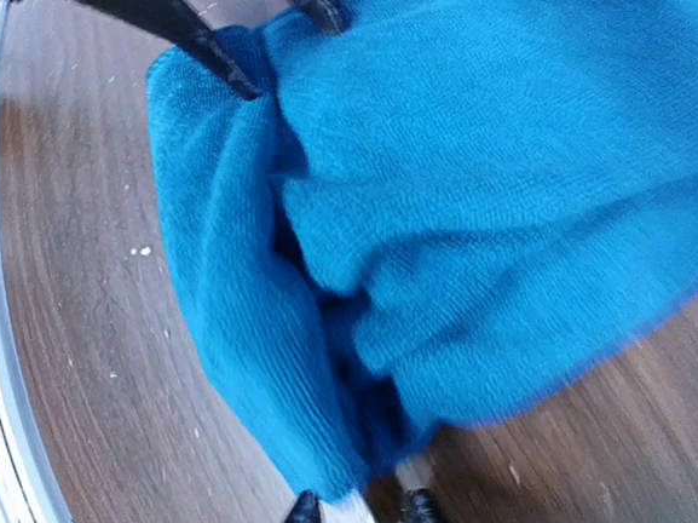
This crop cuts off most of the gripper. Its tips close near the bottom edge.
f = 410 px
Operator: What's the horizontal offset of the blue towel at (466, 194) from the tool tip in this view? Give it in mm. No need to be exact.
Robot: right: 21
Operator: What is the depth gap between the gripper fingertips and the blue towel, along the approach direction only? Give it in mm. No need to be exact. Digits only.
Robot: 20
Operator: To aim at the blue towel, must I shift up or down in what my camera sees?
Robot: up
